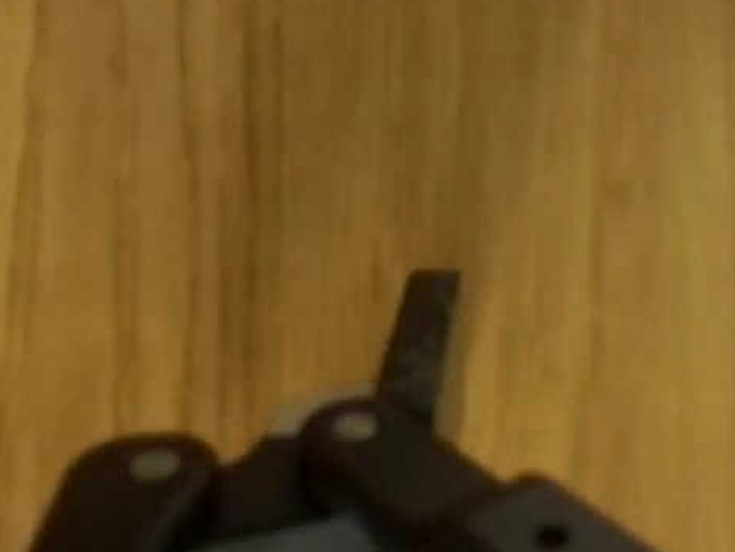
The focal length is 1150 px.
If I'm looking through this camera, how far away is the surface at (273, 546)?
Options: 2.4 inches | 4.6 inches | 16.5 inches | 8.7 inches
4.6 inches
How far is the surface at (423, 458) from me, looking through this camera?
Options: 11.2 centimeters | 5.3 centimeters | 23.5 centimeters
11.2 centimeters
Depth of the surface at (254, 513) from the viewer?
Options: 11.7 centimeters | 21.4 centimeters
11.7 centimeters
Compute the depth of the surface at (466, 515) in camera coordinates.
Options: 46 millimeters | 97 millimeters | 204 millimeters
97 millimeters
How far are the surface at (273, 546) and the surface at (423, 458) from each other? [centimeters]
1.8 centimeters.
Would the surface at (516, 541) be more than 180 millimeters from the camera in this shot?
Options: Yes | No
No
